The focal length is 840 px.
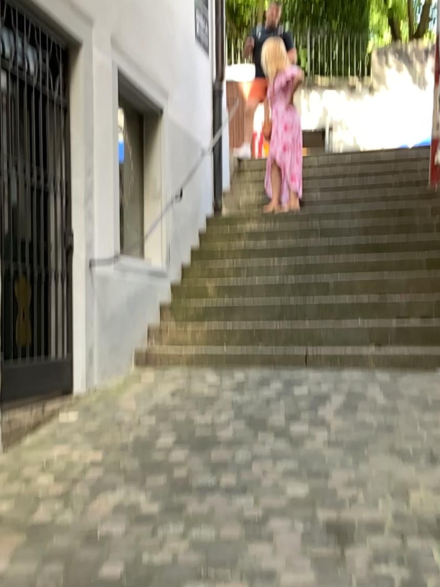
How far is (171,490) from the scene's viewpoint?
3327 mm

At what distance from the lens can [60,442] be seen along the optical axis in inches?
162

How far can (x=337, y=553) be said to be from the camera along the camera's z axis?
2.64 m

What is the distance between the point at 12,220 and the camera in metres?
4.33

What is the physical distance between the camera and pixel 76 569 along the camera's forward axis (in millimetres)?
2628

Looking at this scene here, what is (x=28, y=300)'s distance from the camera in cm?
450

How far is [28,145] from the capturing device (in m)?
4.46

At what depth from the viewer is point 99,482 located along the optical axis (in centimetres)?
347

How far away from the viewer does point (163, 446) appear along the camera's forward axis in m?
3.94
